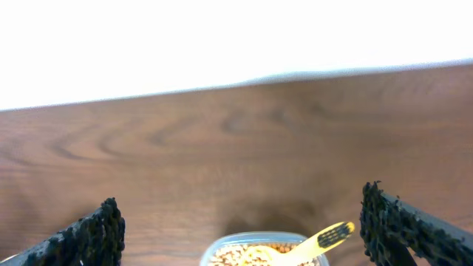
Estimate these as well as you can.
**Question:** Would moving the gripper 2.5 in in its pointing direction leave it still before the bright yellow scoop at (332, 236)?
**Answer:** yes

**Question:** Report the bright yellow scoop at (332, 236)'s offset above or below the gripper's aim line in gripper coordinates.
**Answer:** It's 6.7 in down in the gripper's frame.

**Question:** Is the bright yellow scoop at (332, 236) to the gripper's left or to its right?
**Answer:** Right, I think.

